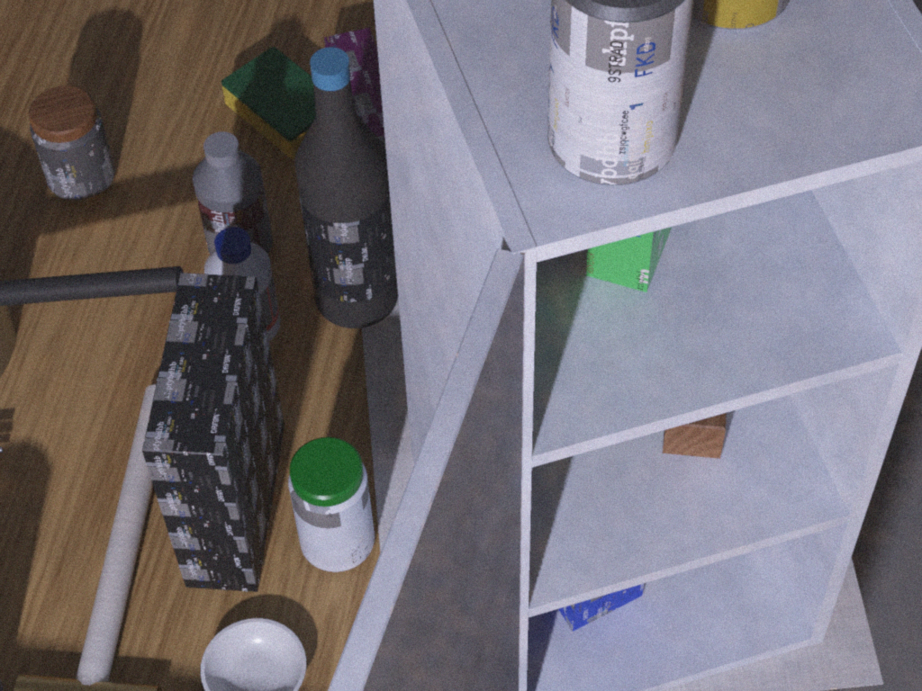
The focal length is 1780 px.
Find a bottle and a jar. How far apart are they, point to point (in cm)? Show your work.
Bottle: at (230, 192), depth: about 155.5 cm
Jar: at (71, 142), depth: about 162.0 cm
Difference in the image plane: about 16.2 cm
Depth difference = 162.0 - 155.5 = 6.5 cm
Straight-line distance = sqrt(difference in the image plane^2 + depth difference^2) = sqrt(16.2^2 + 6.5^2) = 17.5 cm
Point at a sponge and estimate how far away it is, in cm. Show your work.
Location: (273, 98)
Edge pixels: (252, 126), (301, 67)
Size in pixels = sqrt((301 - 252)^2 + (126 - 67)^2) = 77 px
Real size: about 7.6 cm
Distance = focal length * real size / size in pixels = 1780 * 7.6 / 77 = 175.7 cm
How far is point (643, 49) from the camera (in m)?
0.812
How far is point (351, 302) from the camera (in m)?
1.560
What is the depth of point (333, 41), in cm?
174.3
